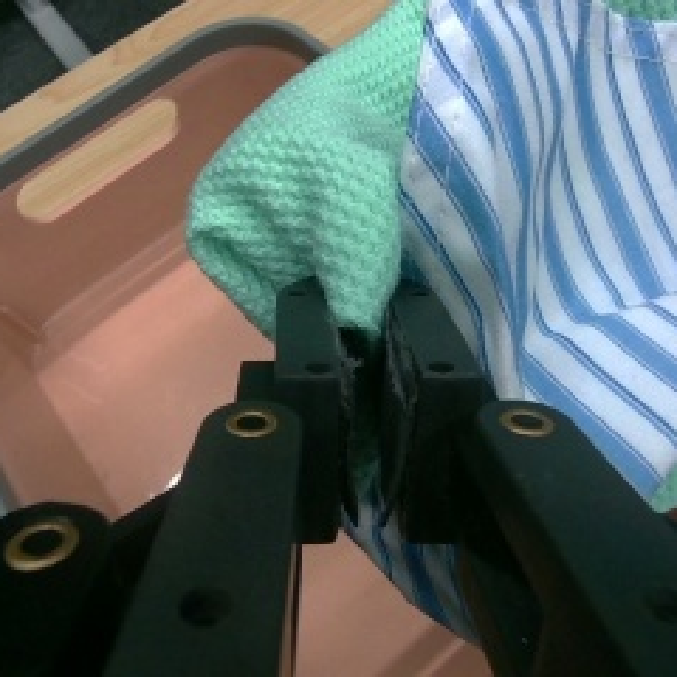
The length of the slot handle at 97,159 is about 3 inches.
